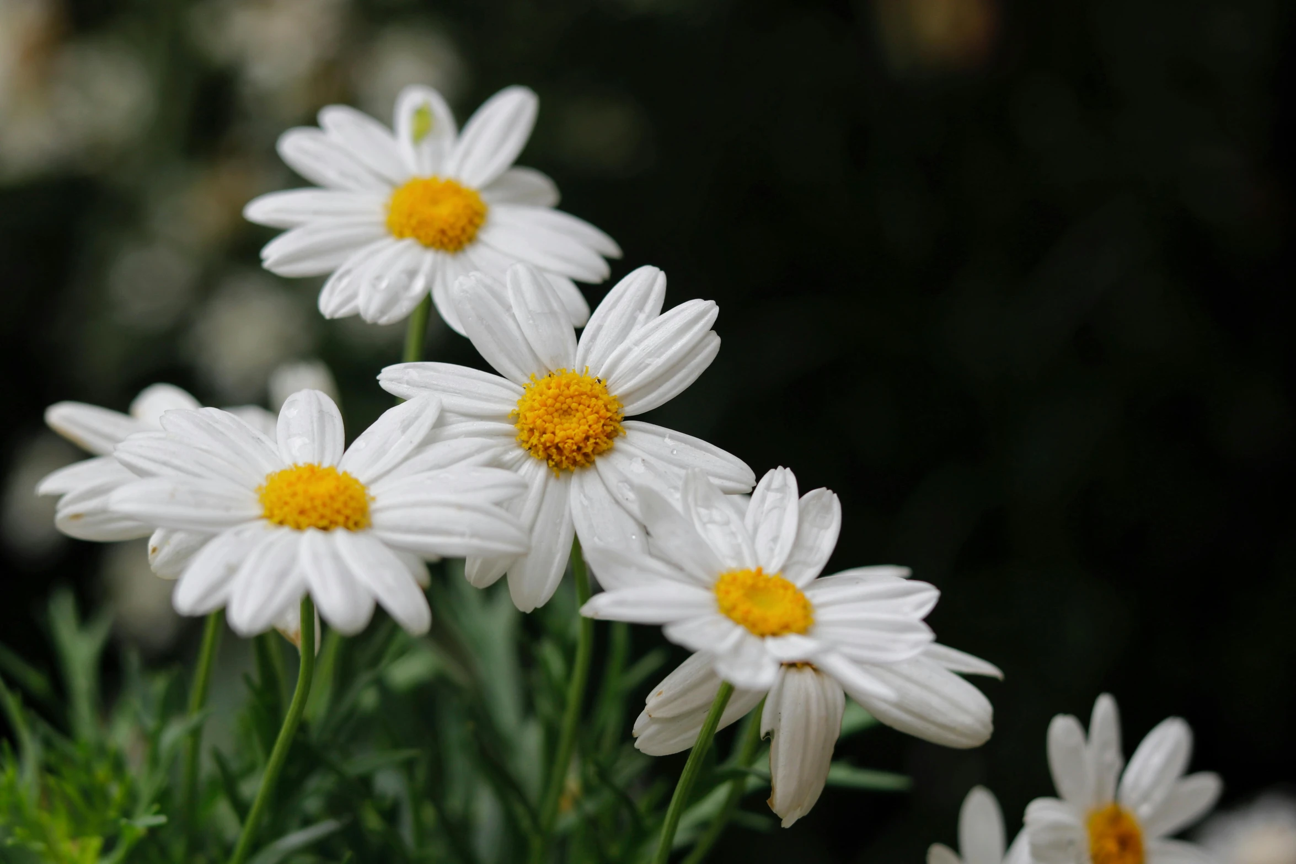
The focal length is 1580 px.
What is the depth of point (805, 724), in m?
0.18
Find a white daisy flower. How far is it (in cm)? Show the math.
Pixel: (315, 510)
Edge pixels: (109, 503), (513, 518)
Span in pixels = sqrt((513 - 109)**2 + (518 - 503)**2) = 404 px
Actual span ~ 4.6 cm
Depth = focal length * actual span / span in pixels = 1580 * 4.6 / 404 = 18.0 cm
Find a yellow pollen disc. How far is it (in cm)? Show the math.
Pixel: (315, 499)
Edge pixels: (257, 492), (368, 505)
Span in pixels = sqrt((368 - 257)**2 + (505 - 492)**2) = 112 px
Actual span ~ 1.3 cm
Depth = focal length * actual span / span in pixels = 1580 * 1.3 / 112 = 18.3 cm
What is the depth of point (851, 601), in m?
0.18
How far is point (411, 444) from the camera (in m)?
0.19
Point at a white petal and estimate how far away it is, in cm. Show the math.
Pixel: (801, 739)
Edge pixels: (791, 824), (809, 667)
Span in pixels = sqrt((809 - 791)**2 + (824 - 667)**2) = 158 px
Actual span ~ 1.8 cm
Depth = focal length * actual span / span in pixels = 1580 * 1.8 / 158 = 18.0 cm
